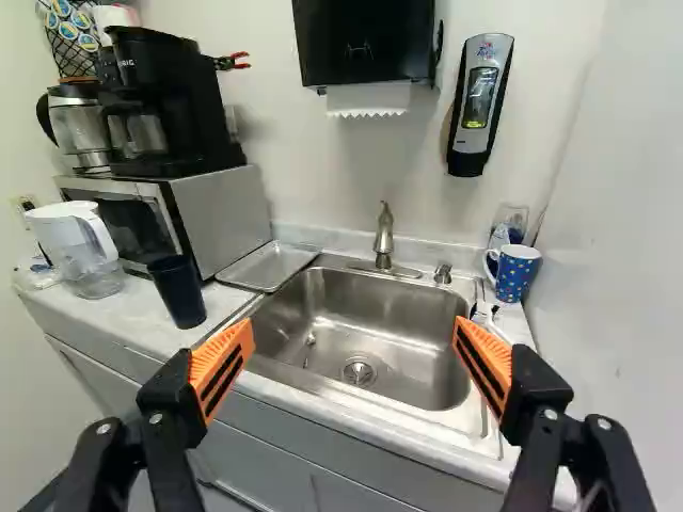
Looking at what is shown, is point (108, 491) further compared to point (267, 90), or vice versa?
point (267, 90)

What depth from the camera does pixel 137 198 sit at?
2.159 feet

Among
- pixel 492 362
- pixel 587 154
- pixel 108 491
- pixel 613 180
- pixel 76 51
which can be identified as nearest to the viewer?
pixel 108 491

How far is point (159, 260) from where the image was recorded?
573mm

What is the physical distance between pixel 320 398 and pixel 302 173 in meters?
0.740

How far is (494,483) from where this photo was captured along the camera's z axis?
34.7cm

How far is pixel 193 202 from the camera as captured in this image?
2.203 ft

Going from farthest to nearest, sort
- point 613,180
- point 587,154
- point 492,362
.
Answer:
point 587,154
point 613,180
point 492,362

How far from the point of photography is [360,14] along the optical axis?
18.63 inches

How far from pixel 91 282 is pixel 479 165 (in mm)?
1094

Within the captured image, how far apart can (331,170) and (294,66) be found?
31.2cm

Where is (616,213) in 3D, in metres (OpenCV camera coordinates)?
(0.381, -0.075, 0.353)

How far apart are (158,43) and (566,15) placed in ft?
2.918

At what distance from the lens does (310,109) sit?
0.799 metres

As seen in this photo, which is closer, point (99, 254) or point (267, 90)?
point (99, 254)

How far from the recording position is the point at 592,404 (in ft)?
1.071

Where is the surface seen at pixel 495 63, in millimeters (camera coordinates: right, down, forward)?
(307, -430, 526)

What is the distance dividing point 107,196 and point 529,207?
1166 mm

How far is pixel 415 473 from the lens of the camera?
0.406m

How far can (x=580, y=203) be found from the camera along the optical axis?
0.471m

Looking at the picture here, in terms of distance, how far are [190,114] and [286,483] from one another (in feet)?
3.302

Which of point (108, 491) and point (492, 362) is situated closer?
point (108, 491)

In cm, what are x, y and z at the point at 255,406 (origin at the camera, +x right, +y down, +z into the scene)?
(-18.8, 27.9, 49.8)
